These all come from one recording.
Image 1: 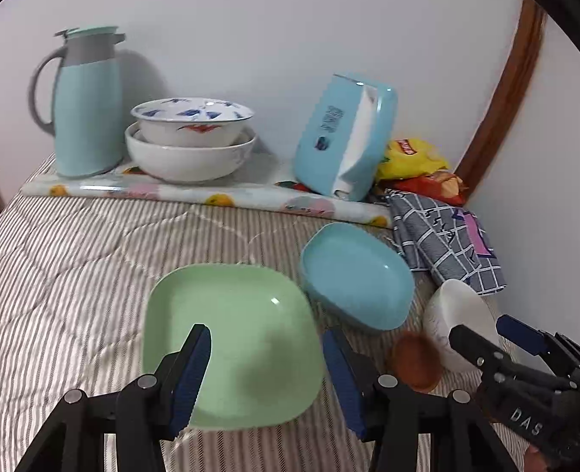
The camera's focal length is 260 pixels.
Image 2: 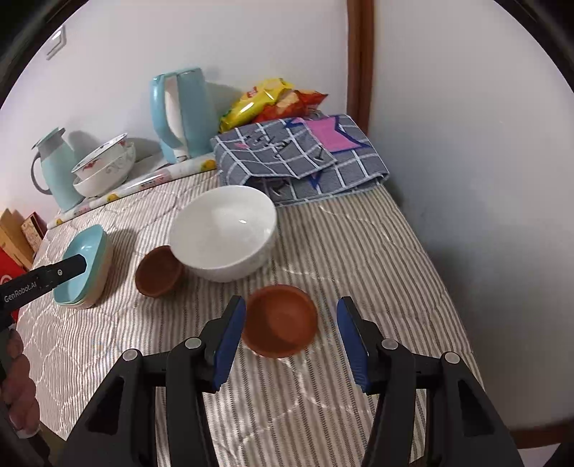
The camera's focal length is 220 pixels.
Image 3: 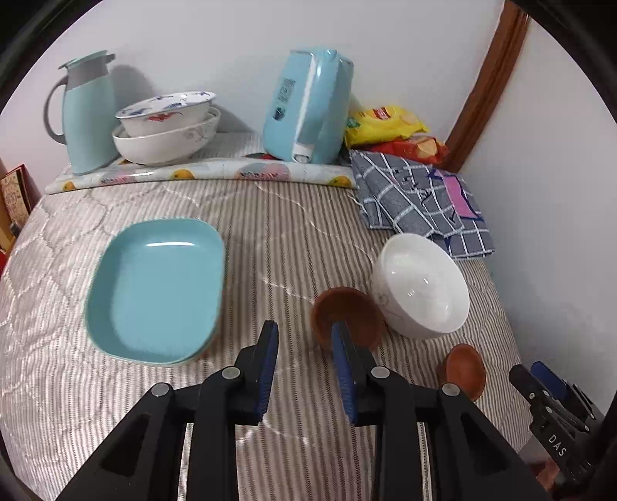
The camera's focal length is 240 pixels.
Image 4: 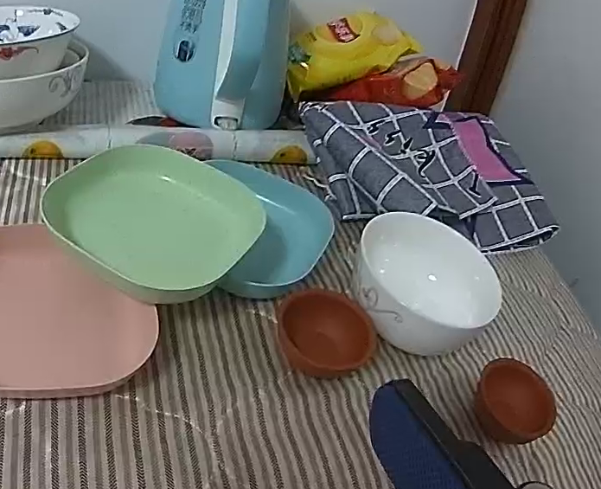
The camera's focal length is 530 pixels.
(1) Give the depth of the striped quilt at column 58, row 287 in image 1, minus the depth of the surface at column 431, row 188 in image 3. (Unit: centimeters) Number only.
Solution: -16.2
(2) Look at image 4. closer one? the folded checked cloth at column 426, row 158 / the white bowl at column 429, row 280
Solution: white bowl
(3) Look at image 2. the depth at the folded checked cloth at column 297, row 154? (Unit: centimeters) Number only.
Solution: 34.6
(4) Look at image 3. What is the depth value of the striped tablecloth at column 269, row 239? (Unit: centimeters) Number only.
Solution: 28.6
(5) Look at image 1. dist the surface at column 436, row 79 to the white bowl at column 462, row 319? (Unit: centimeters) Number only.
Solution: 50.2
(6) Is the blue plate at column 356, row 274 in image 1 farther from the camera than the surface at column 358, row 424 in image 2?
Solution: yes
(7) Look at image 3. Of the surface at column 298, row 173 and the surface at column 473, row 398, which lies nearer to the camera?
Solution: surface at column 473, row 398
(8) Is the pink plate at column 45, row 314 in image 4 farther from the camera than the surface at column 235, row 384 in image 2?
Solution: yes
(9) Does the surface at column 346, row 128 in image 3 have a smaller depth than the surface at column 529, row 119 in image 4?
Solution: yes
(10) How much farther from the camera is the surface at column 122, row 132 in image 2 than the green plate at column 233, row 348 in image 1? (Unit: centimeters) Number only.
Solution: 21.5
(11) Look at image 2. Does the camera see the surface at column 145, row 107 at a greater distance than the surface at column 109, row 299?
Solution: yes
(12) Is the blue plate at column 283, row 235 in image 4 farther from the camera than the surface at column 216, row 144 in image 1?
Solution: yes
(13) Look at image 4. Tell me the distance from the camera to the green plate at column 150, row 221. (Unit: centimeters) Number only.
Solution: 38.1
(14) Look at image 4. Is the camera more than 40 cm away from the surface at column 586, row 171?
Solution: yes
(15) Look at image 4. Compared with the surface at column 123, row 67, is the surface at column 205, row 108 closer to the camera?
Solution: yes
